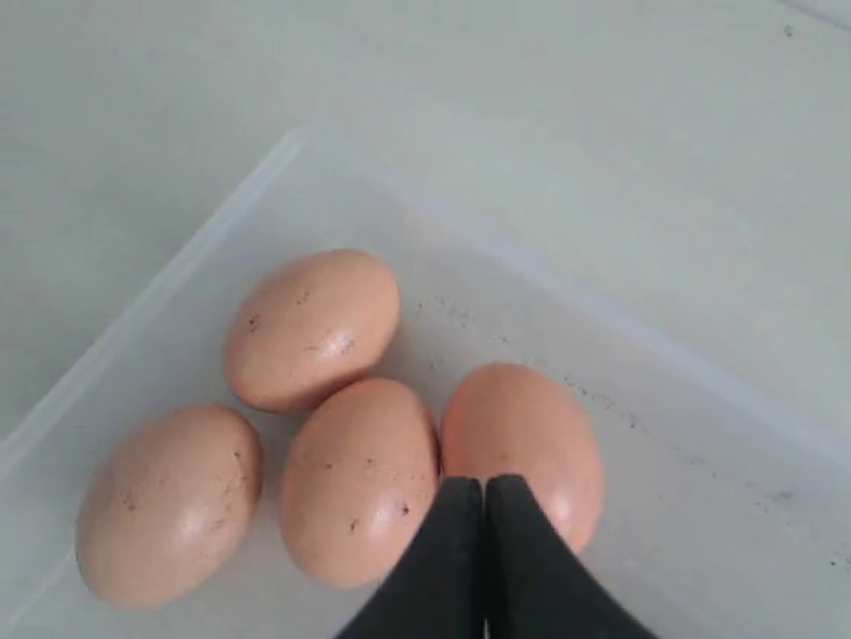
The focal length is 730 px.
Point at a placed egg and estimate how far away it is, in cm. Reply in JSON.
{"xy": [170, 504], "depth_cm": 18.5}
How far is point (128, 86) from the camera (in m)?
0.282
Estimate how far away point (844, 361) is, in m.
0.241
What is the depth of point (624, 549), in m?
0.221
